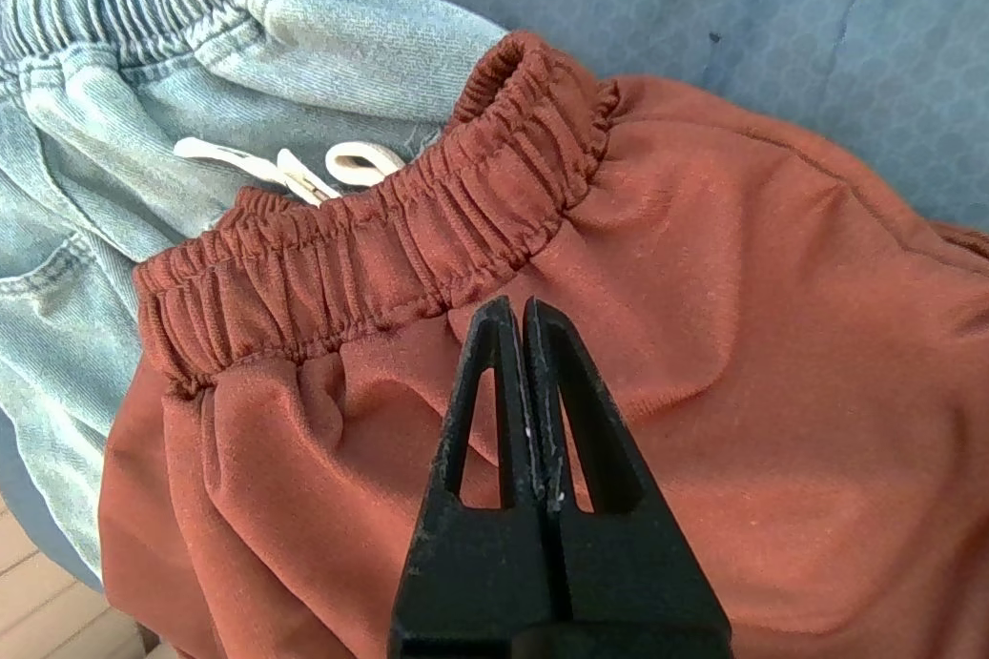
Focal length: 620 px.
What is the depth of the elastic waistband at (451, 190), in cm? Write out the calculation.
Physical size ≈ 15.0 cm
Edge pixels: (154, 364), (616, 95)
Size in the image = √((616 − 154)² + (364 − 95)²) = 535 px
Distance = focal length × physical size ÷ size in the image = 620 × 15.0 ÷ 535 = 17.4 cm
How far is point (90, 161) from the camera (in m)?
0.260
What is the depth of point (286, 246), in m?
0.158
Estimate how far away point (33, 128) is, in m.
0.258
